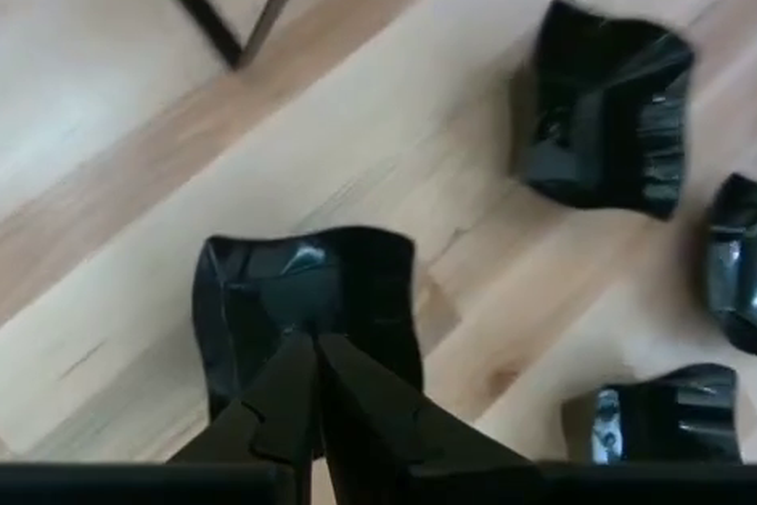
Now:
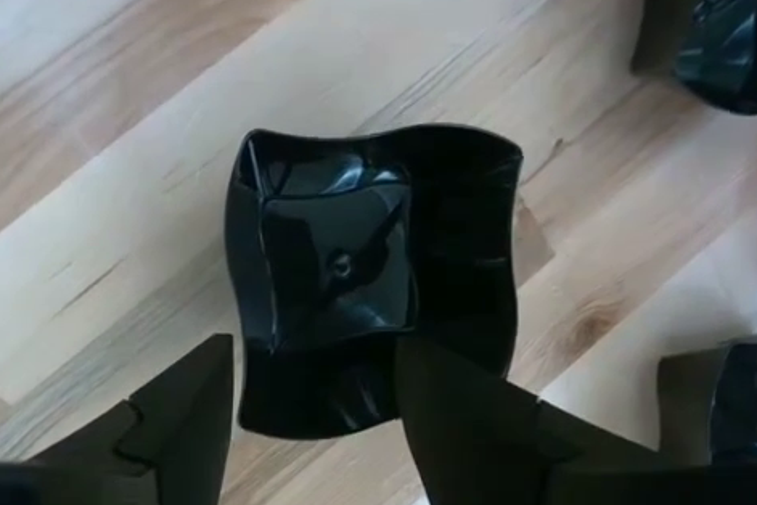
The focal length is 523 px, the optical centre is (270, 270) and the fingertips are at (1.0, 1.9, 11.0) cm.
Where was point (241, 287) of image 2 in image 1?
[207, 354]
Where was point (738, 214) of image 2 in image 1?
[610, 282]
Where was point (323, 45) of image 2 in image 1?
[268, 165]
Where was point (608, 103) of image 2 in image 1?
[493, 199]
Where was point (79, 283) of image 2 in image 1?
[79, 353]
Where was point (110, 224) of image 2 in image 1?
[103, 306]
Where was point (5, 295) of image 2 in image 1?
[19, 363]
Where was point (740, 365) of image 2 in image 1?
[606, 403]
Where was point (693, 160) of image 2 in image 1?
[566, 241]
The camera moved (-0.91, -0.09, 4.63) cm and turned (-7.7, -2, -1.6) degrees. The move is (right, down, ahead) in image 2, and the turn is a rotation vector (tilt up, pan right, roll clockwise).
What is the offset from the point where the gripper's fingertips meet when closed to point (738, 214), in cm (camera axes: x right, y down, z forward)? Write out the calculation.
Match in image 1: (610, 282)
Lens distortion: small
Without the rotation = (610, 282) rotated by (7.7, 2, 1.6) degrees = (639, 221)
Parallax in x = 639 - 738 = -99 px
Pixels from centre = 639 - 270 = 369 px
Depth = (focal length * move right - pixels from centre * move ahead) / parallax = (523 * (-0.91) - 369 * 4.63) / (-99) = (-475.93 - 1708.47) / (-99) = -2184.4 / (-99) = 22.1 cm
Right of the camera ≈ 20.1 cm
Down from the camera ≈ -2.4 cm
Offset = (right, down, depth) - fingertips = (20.1, -2.4, 22.1) - (1.0, 1.9, 11.0) = (19.1, -4.3, 11.1) cm
Between the fingers? no
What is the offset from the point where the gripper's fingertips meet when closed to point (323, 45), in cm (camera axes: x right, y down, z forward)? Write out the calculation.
Match in image 1: (268, 165)
Lens distortion: small
Without the rotation = (268, 165) rotated by (7.7, 2, 1.6) degrees = (291, 90)
Parallax in y = 90 - 45 = 45 px
Pixels from centre = 90 - 270 = -180 px
Depth = (focal length * move down - pixels from centre * move ahead) / parallax = (523 * (-0.09) - (-180) * 4.63) / 45 = (-47.07 - (-833.4)) / 45 = 786.33 / 45 = 17.5 cm
Right of the camera = (x - centre x) * depth / focal length = (323 - 270) * 17.5 / 523 = 1.8 cm
Down from the camera = (y - centre y) * depth / focal length = (45 - 270) * 17.5 / 523 = -7.5 cm
Offset = (right, down, depth) - fingertips = (1.8, -7.5, 17.5) - (1.0, 1.9, 11.0) = (0.8, -9.4, 6.5) cm
Between the fingers? no
